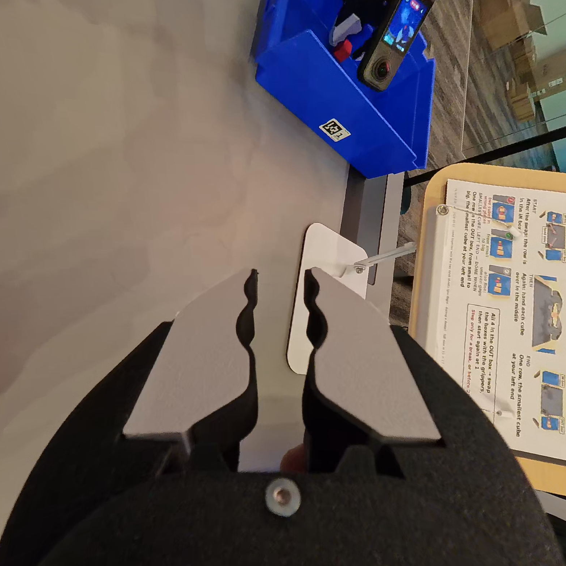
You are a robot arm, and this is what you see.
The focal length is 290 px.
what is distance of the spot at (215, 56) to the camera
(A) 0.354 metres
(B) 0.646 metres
(A) 0.354 metres
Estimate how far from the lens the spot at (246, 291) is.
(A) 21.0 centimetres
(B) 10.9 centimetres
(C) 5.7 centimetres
(B) 10.9 centimetres
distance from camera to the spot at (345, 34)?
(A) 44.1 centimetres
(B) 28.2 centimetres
(A) 44.1 centimetres
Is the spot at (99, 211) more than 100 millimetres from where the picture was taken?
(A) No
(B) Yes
(B) Yes
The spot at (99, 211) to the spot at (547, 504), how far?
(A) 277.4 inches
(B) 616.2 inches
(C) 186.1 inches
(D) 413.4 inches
(C) 186.1 inches
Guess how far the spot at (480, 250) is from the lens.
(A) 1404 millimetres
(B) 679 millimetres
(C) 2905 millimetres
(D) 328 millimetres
(D) 328 millimetres
